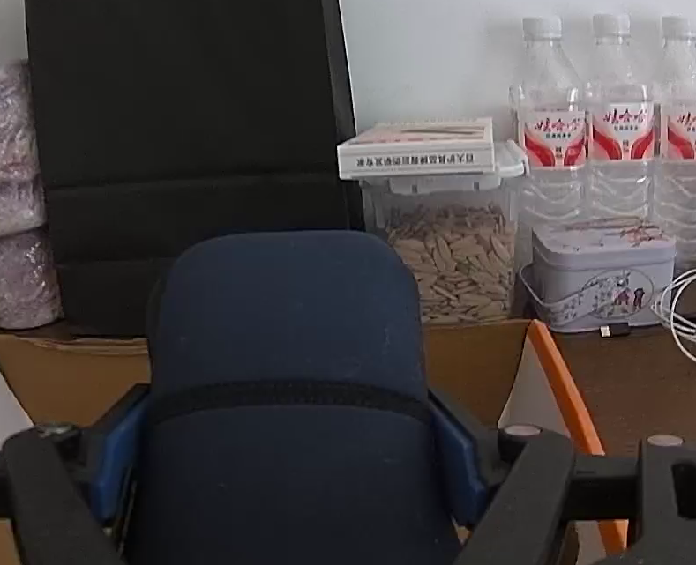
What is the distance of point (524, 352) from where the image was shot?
329mm

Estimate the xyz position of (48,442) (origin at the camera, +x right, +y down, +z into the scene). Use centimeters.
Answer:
(-4.3, 2.4, 8.7)

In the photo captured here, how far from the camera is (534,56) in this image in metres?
0.504

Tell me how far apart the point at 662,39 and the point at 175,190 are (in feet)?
1.403

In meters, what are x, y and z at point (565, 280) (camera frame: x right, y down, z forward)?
(0.157, 0.000, 0.454)

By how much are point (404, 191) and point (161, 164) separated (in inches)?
7.34

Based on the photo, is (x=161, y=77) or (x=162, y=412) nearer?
(x=162, y=412)

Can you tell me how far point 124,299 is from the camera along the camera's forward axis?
20.70 inches

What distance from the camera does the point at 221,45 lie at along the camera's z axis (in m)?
0.446

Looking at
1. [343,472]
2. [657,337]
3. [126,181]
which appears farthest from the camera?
[126,181]

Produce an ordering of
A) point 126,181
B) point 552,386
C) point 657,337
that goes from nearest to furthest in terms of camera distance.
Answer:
1. point 552,386
2. point 657,337
3. point 126,181

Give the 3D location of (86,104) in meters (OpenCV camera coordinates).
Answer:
(-0.205, -0.140, 0.475)

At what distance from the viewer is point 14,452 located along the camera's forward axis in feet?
0.272

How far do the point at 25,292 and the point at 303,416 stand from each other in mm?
526

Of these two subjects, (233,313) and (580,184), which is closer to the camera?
(233,313)

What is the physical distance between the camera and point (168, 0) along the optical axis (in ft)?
1.454

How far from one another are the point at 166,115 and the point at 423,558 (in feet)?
1.437

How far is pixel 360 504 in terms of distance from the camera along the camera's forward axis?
0.314 feet

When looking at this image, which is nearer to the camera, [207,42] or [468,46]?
[207,42]

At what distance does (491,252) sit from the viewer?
1.540ft

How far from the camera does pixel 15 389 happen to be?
0.372 meters

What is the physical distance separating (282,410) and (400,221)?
38.0 cm

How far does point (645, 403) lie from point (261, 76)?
0.337 metres
